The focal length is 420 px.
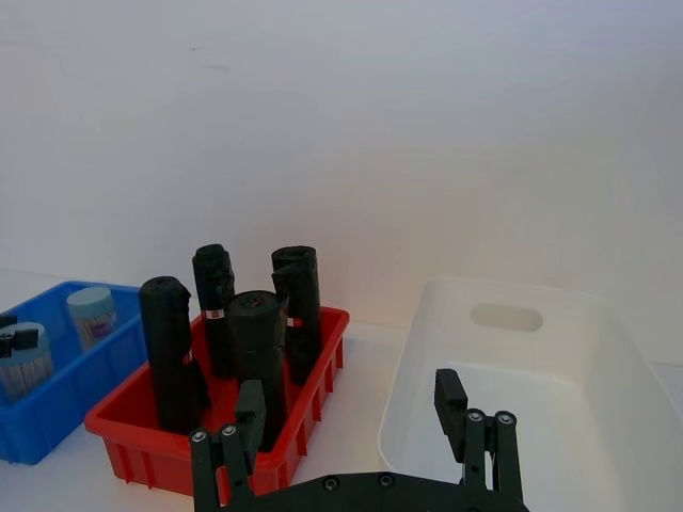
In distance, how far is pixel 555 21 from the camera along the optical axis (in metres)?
0.43

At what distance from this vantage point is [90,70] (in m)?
0.60

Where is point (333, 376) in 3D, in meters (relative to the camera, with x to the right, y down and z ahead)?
(-0.007, 0.138, 0.484)

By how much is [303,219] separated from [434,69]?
254mm

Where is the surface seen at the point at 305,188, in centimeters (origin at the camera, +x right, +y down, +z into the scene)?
(-4.7, -9.3, 57.3)

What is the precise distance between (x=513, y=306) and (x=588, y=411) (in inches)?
4.99

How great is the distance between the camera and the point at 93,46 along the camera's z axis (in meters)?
0.58

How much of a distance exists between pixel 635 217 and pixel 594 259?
2.49 inches

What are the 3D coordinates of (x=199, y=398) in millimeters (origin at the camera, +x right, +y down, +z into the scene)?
(-142, 143, 422)

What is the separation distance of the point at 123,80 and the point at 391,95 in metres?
0.38

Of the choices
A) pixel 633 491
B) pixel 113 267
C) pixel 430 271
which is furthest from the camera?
pixel 113 267

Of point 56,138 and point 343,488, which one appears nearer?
point 343,488

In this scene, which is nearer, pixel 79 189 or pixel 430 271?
pixel 430 271

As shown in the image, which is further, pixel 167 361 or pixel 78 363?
pixel 78 363

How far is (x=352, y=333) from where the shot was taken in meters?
0.60

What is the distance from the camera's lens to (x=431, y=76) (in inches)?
18.85

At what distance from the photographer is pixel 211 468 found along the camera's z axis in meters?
0.13

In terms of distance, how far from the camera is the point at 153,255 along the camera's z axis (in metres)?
0.69

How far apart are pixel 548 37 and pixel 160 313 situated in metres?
0.47

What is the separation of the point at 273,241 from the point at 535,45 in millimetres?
405

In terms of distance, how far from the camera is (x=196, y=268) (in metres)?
0.45

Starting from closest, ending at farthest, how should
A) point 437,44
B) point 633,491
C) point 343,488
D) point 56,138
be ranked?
1. point 343,488
2. point 633,491
3. point 437,44
4. point 56,138

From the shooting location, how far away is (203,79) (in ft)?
1.83
